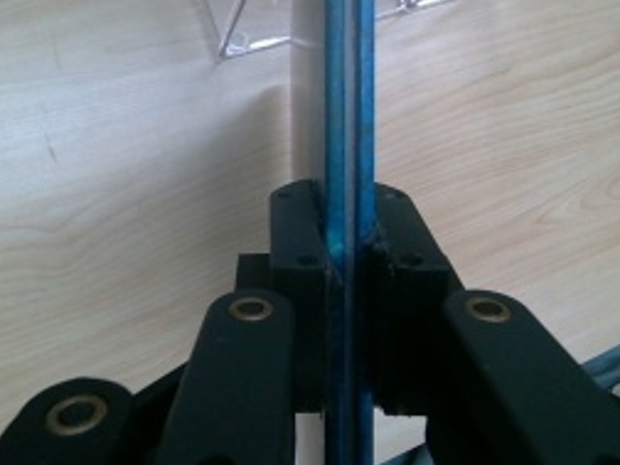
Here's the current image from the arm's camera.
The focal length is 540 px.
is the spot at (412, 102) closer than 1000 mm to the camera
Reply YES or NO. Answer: YES
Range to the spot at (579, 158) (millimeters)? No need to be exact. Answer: 472 mm
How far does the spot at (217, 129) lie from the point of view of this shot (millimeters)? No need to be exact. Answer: 379 mm
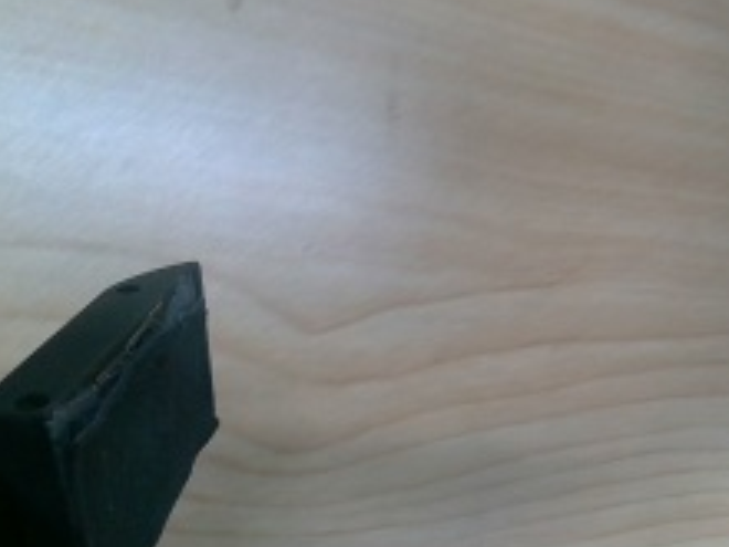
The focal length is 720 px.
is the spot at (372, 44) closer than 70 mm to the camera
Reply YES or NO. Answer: NO
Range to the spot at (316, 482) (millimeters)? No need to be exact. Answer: 149 mm
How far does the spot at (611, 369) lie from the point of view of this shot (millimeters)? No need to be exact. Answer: 169 mm
